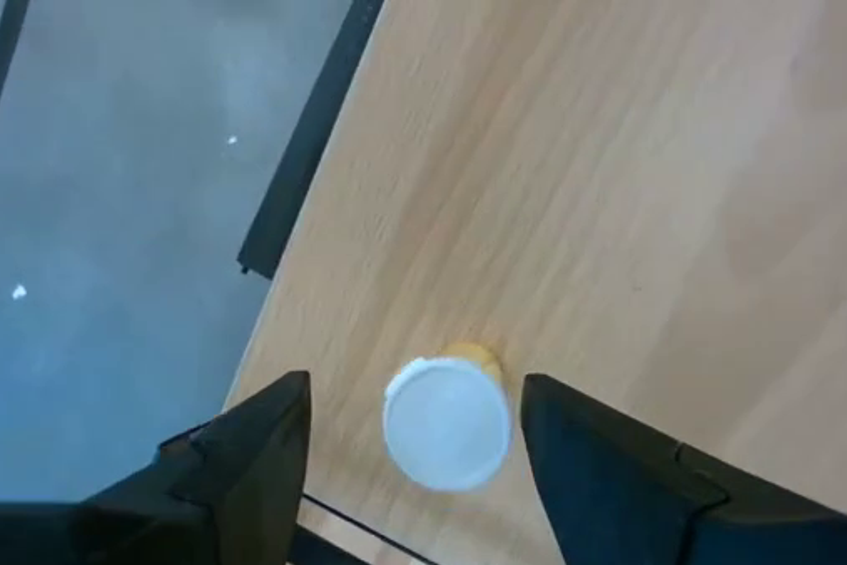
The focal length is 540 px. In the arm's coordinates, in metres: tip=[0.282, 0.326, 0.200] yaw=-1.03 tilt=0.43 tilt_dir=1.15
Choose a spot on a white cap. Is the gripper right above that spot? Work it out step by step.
White cap: at (445, 423)
Spot straight below the gripper: (428, 399)
Error right in the image ≈ 0.003 m
Error up in the image ≈ -0.004 m
Image right, in the arm's axes = (cos(yaw), sin(yaw)) = (cos(-1.03), sin(-1.03)) = (0.515, -0.857)
Image up, in the arm's axes = (-sin(yaw), cos(yaw)) = (0.857, 0.515)
Move = error right * image right + error up * image up = 0.003 * (0.515, -0.857) + (-0.004) * (0.857, 0.515) = (-0.002, -0.005) m
New position = tip + move = (0.282, 0.326) + (-0.002, -0.005) = (0.280, 0.321) m
Distance to move = sqrt((-0.002)^2 + (-0.005)^2) = 0.005 m
Lined up (within 0.02 m)? 0.005 < 0.02, so yes
